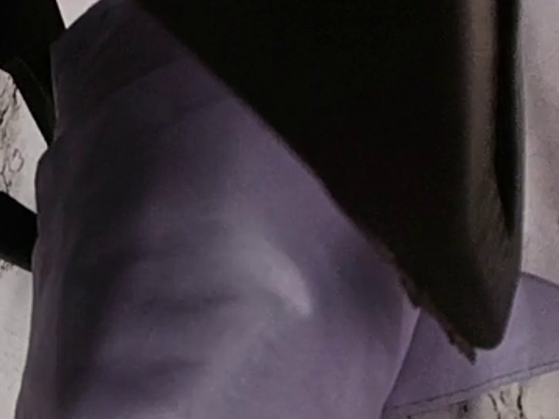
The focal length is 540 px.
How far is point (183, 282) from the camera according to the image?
0.191 ft

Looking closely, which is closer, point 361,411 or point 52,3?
point 361,411

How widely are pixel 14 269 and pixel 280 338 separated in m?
0.099

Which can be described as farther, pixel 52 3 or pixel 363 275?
pixel 52 3

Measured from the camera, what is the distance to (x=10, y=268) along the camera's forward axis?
0.129 metres

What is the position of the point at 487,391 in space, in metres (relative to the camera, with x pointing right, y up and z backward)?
(0.048, -0.039, -0.110)

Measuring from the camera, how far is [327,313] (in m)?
0.063

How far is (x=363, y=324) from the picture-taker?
0.067m

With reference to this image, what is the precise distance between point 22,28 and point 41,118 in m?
0.022

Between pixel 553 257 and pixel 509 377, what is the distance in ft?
0.102

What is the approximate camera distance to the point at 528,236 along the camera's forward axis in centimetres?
12.2

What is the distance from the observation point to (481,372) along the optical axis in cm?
11.1

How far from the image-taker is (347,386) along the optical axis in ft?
0.209

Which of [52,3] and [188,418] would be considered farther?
[52,3]

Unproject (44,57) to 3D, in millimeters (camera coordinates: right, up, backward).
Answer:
(-51, 35, -110)

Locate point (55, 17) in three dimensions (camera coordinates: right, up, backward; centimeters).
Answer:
(-5.0, 4.5, -11.1)

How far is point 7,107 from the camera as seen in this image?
149 millimetres

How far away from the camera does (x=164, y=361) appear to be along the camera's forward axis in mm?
54
